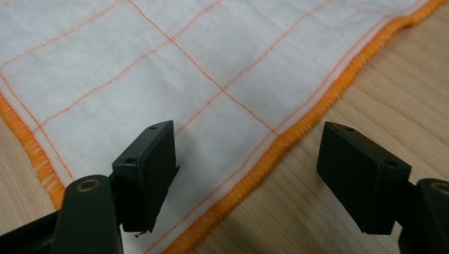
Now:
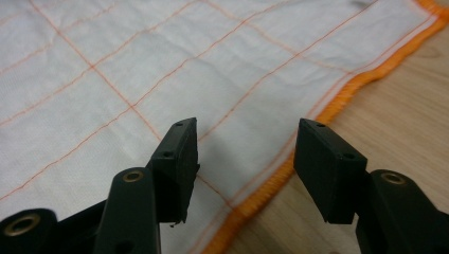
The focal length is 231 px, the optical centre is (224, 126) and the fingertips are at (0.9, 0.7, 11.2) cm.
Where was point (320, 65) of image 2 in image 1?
[357, 8]
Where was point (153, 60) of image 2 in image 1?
out of view
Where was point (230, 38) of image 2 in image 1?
out of view
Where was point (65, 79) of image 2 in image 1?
[96, 8]
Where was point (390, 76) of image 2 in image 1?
[422, 23]
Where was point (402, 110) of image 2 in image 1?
[431, 56]
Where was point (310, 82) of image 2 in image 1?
[348, 23]
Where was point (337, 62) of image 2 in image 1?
[374, 6]
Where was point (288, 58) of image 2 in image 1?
[325, 1]
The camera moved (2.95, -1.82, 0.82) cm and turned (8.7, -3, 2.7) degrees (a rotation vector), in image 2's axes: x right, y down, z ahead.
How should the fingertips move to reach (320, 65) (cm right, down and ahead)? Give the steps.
Match in image 1: (357, 8)
Lens distortion: small
With the camera's turn undone = (357, 8) rotated by (-8.7, 3, -2.7) degrees = (359, 41)
Parallax in x = 359 - 320 = 39 px
Pixels from centre = 359 - 224 = 135 px
Depth = (focal length * move right - pixels from centre * move ahead) / parallax = (231 * 2.95 - 135 * 0.82) / 39 = (681.45 - 110.7) / 39 = 570.75 / 39 = 14.6 cm
Right of the camera = (x - centre x) * depth / focal length = (320 - 224) * 14.6 / 231 = 6.1 cm
Down from the camera = (y - centre y) * depth / focal length = (65 - 126) * 14.6 / 231 = -3.9 cm
Offset = (right, down, depth) - fingertips = (6.1, -3.9, 14.6) - (0.9, 0.7, 11.2) = (5.2, -4.6, 3.4) cm
Between the fingers? no
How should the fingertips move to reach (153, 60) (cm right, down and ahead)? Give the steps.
Match in image 1: out of view, so can't triangulate
Estimated depth ≈ 15.4 cm
Right of the camera = (x - centre x) * depth / focal length = (153 - 224) * 15.4 / 231 = -4.7 cm
Down from the camera = (y - centre y) * depth / focal length = (60 - 126) * 15.4 / 231 = -4.4 cm
Offset = (right, down, depth) - fingertips = (-4.7, -4.4, 15.4) - (0.9, 0.7, 11.2) = (-5.6, -5.1, 4.2) cm
Between the fingers? no
